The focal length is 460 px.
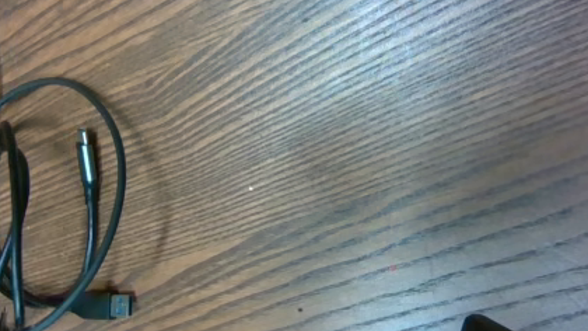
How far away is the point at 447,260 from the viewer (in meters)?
0.198

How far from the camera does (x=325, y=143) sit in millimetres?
202

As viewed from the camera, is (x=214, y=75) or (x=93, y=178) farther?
(x=93, y=178)

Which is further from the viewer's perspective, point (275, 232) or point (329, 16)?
point (275, 232)

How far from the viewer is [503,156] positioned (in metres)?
0.183

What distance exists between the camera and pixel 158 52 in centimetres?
21.5

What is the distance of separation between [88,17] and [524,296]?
9.32 inches

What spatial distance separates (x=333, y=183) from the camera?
8.06 inches

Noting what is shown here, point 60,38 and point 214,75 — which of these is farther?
point 60,38

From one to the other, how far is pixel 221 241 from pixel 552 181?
0.144 m

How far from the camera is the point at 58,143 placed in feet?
0.807

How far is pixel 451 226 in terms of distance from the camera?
0.195 m

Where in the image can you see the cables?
[4, 201]

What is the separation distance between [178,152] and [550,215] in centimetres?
16.2

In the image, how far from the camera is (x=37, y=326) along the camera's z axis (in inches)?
10.16

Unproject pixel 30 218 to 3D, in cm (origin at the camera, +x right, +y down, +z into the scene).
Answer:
(-16.5, 3.3, 26.5)

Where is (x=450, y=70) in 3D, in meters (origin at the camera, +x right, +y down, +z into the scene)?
(0.059, -0.036, 0.182)
